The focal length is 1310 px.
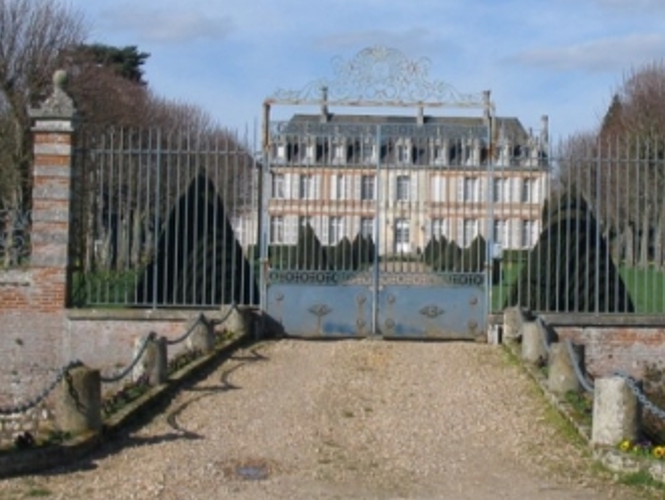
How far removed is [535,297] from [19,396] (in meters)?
6.17

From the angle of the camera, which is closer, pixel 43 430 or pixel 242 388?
pixel 43 430

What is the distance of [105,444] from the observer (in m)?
10.6

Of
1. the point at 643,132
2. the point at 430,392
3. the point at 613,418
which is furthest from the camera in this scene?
the point at 643,132

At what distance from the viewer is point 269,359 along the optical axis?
14477 mm

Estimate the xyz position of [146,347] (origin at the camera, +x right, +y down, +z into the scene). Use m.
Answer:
(-1.76, 0.92, 12.48)

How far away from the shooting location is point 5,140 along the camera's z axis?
1076 inches

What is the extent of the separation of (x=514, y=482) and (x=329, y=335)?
7.03 metres

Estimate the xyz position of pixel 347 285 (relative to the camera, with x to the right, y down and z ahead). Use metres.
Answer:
(0.19, 0.43, 16.28)

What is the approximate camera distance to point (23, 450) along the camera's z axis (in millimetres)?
9821

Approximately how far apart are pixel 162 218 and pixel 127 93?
21475 millimetres

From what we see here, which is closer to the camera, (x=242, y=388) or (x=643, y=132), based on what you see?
(x=242, y=388)

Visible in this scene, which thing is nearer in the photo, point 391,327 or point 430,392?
point 430,392

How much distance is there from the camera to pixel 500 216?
58.3ft

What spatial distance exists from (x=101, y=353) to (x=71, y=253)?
1252 millimetres

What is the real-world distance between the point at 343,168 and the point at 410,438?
21.9 feet

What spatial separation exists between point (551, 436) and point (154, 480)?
348cm

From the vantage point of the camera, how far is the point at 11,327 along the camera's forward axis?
14.9m

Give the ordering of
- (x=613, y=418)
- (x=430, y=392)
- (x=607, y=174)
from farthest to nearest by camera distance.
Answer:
(x=607, y=174), (x=430, y=392), (x=613, y=418)

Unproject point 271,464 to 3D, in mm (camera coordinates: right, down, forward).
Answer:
(-460, 1612, 9952)

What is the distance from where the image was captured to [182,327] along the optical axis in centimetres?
1512

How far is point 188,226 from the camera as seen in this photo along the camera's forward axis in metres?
16.5

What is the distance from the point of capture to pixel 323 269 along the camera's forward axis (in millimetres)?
16468
